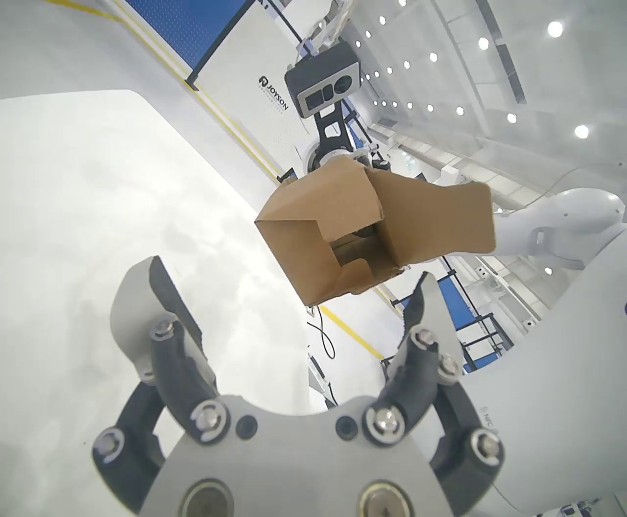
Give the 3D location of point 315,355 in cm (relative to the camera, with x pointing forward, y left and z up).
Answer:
(157.6, -10.5, -62.6)

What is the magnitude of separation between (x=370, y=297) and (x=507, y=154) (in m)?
4.229

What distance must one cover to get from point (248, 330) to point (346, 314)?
2.101 metres

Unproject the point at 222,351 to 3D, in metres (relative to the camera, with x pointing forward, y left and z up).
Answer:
(0.319, 0.106, -0.122)

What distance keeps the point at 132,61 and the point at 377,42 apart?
565.4 cm

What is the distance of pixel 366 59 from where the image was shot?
5406 millimetres

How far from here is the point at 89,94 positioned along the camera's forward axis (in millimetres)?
360

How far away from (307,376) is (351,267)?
334 millimetres

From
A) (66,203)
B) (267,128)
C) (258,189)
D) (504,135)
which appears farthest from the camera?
(504,135)

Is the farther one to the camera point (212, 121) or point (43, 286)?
point (212, 121)

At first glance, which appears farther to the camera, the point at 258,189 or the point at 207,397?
the point at 258,189

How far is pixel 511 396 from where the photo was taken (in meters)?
0.317

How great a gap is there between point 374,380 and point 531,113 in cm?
500.5

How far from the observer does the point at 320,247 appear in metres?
0.173

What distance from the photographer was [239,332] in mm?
365

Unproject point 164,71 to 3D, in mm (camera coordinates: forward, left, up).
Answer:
(2176, 1327, 1889)

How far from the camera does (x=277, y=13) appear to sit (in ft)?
7.194

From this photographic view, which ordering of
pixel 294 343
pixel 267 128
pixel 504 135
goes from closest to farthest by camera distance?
pixel 294 343
pixel 267 128
pixel 504 135

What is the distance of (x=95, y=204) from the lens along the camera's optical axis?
27.9cm

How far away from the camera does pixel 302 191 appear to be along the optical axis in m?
0.156

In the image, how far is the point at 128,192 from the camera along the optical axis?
0.330 metres

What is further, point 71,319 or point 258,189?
point 258,189

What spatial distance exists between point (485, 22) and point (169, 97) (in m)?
4.707
